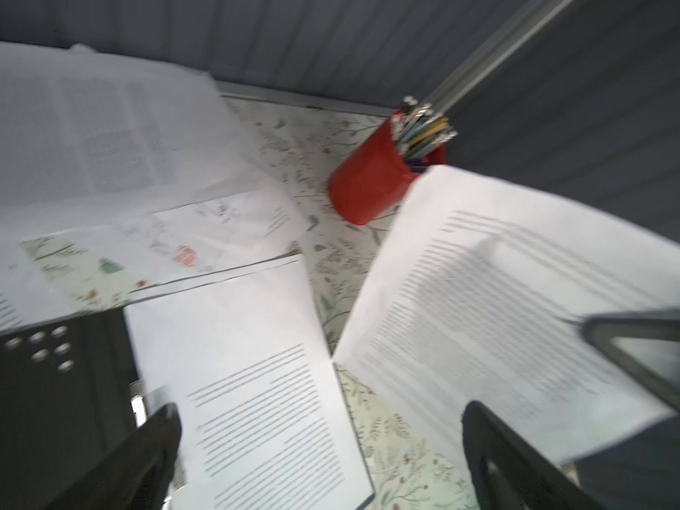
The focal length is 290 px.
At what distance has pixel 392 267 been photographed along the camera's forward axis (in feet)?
0.83

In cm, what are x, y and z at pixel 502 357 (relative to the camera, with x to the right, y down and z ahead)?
(12.6, 7.5, 23.5)

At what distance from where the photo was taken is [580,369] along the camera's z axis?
0.696ft

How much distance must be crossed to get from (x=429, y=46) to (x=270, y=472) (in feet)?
2.27

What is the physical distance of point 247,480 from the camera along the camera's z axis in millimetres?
295

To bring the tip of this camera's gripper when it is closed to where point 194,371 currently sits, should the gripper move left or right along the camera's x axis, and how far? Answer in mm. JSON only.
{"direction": "left", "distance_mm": 150}

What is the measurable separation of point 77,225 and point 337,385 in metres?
0.35

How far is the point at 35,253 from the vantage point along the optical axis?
0.25 metres

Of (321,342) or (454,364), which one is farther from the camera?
(321,342)

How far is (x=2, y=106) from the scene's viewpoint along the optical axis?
0.877ft

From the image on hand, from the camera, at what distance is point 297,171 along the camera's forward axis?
0.46 metres

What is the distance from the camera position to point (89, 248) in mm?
277

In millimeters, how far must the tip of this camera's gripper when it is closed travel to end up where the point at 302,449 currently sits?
296

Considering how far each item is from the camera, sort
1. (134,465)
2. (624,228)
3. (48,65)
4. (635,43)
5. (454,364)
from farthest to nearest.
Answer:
(635,43) → (48,65) → (454,364) → (624,228) → (134,465)

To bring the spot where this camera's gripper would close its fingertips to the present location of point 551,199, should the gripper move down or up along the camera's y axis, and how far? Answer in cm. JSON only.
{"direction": "up", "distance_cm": 8.4}

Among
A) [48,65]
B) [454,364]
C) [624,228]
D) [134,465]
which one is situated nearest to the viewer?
[134,465]

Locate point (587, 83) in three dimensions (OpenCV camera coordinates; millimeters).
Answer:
(428, -278, 527)

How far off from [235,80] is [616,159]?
2.139ft

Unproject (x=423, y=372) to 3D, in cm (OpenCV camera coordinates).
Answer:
(7.8, 10.4, 27.6)

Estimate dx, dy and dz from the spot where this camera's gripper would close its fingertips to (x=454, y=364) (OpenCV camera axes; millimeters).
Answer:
(106, 39, 163)

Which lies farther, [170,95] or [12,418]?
[170,95]

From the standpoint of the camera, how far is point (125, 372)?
26.3 centimetres

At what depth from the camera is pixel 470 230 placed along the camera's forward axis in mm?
214

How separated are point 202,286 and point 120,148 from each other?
0.587 feet

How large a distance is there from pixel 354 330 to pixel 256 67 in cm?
41.5

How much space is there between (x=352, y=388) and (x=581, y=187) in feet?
1.76

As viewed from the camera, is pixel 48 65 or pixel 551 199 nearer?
pixel 551 199
